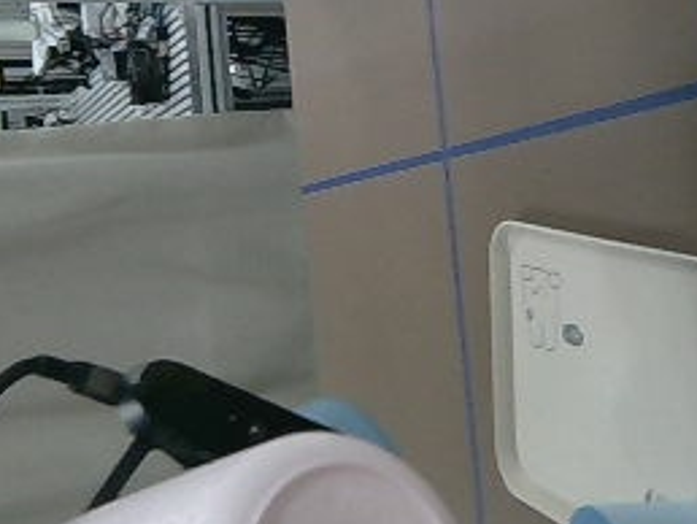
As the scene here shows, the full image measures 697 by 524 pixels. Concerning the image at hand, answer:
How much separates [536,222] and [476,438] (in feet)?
0.75

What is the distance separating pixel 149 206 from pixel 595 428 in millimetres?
1220

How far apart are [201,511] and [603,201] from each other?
0.61 metres

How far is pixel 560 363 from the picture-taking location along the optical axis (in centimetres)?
95.1

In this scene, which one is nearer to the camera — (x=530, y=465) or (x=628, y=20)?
(x=628, y=20)

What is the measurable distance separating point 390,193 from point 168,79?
1.07 meters

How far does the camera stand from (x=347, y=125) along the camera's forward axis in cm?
133.1

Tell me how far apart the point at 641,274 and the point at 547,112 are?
0.16m

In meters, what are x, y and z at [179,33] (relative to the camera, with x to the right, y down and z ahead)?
(-0.291, -0.394, 2.135)

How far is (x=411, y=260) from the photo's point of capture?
1.20m

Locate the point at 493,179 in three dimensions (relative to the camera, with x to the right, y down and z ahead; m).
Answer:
(0.120, -0.068, 1.032)

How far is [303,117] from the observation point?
1461 mm

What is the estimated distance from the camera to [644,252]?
82.9 centimetres

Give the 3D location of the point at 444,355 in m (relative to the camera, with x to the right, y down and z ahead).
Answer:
(0.087, 0.084, 1.148)

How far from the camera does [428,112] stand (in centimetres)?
113.2

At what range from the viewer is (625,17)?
0.83 meters

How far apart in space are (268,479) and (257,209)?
1771mm

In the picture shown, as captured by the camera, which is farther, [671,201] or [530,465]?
[530,465]

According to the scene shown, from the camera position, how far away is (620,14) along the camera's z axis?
83.5 centimetres

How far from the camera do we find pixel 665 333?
819mm
